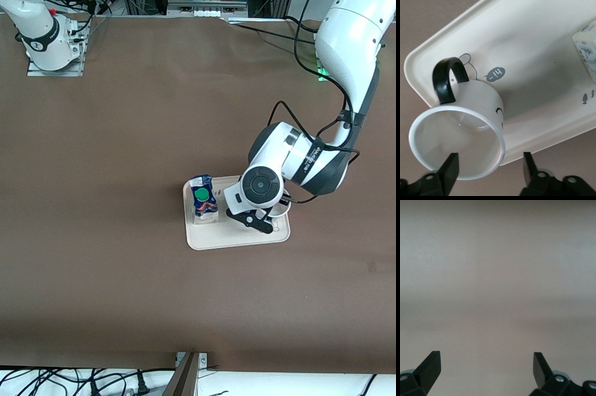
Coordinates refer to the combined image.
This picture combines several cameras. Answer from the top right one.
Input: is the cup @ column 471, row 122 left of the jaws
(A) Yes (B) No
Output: A
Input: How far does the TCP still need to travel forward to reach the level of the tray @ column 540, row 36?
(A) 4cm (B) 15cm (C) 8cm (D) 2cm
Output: A
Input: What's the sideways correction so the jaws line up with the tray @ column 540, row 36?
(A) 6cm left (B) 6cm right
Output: B
